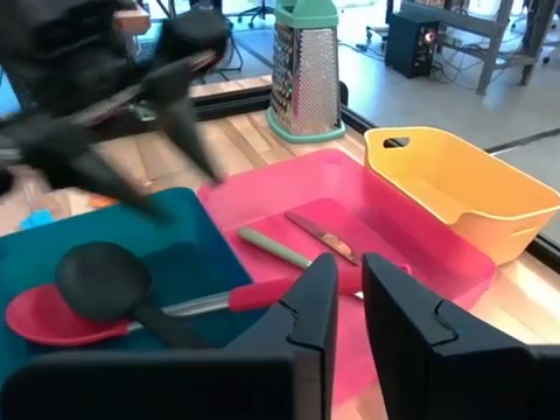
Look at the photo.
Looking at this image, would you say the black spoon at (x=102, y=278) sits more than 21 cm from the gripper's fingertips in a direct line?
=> yes
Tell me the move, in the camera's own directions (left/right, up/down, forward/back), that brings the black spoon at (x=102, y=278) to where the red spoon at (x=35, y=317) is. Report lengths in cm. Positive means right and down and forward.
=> [-4.6, 3.0, -1.7]
